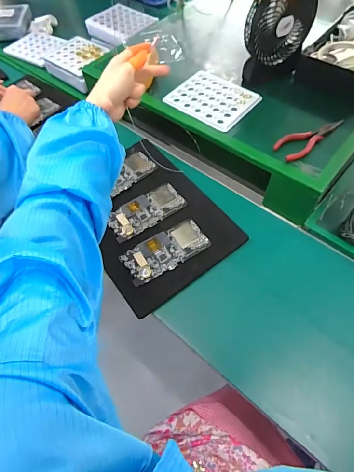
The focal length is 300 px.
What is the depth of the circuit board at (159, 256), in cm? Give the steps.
Opposite edges: (130, 274), (204, 234)
True size across the view ≈ 15.6 cm
Size in the image = √((204 - 130)² + (274 - 234)²) = 84 px
Distance = focal length · true size / size in the image = 300 · 15.6 / 84 = 55.7 cm
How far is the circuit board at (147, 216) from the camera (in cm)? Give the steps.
Opposite edges: (112, 230), (178, 194)
True size across the view ≈ 15.1 cm
Size in the image = √((178 - 112)² + (230 - 194)²) = 75 px
Distance = focal length · true size / size in the image = 300 · 15.1 / 75 = 60.4 cm
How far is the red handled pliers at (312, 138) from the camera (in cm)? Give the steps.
Opposite edges: (275, 143), (340, 125)
True size across the view ≈ 12.4 cm
Size in the image = √((340 - 275)² + (143 - 125)²) = 67 px
Distance = focal length · true size / size in the image = 300 · 12.4 / 67 = 55.5 cm
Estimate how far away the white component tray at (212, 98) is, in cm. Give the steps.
Opposite edges: (162, 101), (261, 98)
True size across the view ≈ 20.7 cm
Size in the image = √((261 - 162)² + (101 - 98)²) = 99 px
Distance = focal length · true size / size in the image = 300 · 20.7 / 99 = 62.7 cm
